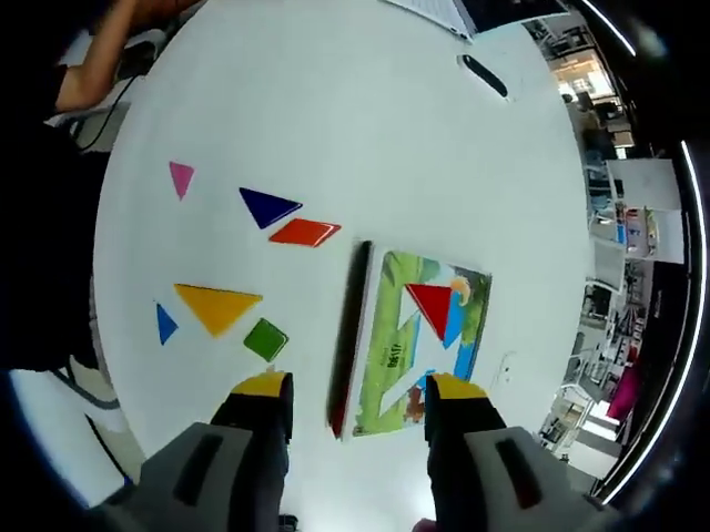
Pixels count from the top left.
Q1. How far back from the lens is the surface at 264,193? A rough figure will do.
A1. 18 cm

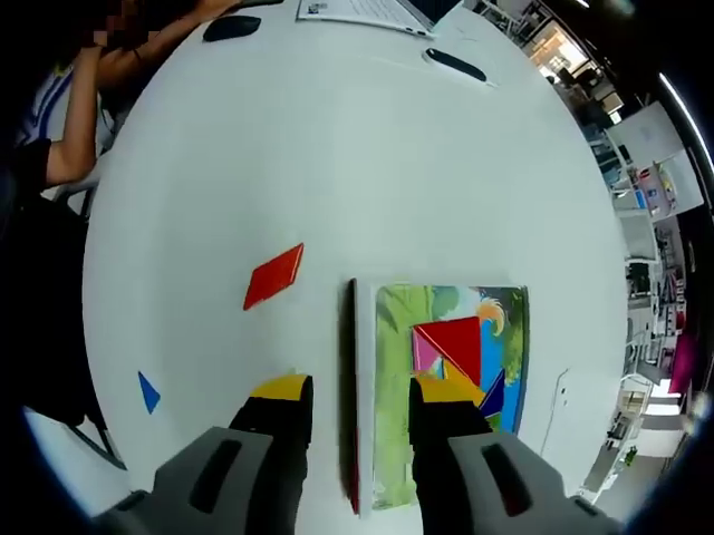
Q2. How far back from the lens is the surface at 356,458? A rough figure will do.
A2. 13 cm

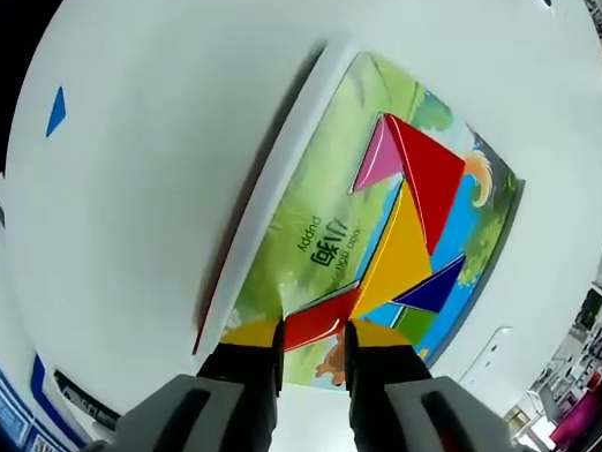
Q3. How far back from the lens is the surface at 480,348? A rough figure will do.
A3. 21 cm

